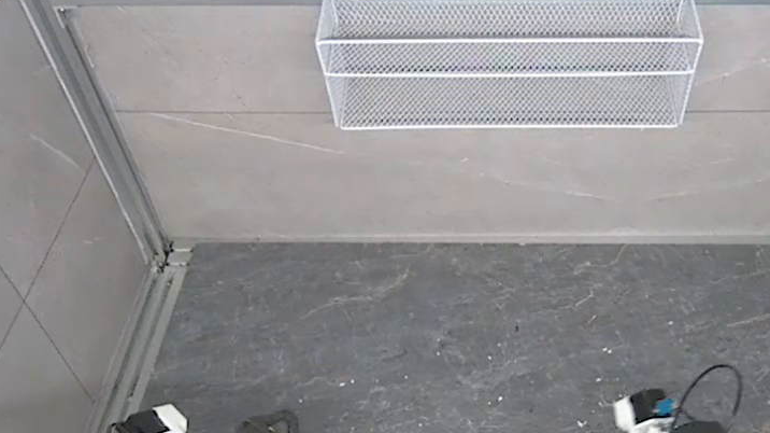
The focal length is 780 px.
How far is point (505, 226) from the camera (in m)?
1.242
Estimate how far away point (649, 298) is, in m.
1.164
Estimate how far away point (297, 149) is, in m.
1.126
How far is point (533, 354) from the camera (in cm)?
110.0
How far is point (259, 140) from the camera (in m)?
1.116
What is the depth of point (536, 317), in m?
1.138
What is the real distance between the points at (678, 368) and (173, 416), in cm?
65.7
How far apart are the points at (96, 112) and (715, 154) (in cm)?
85.9
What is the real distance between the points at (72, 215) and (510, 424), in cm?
64.0
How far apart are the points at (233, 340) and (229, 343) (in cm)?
0.7
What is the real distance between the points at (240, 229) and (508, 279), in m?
0.439
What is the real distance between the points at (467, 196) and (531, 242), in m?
0.127
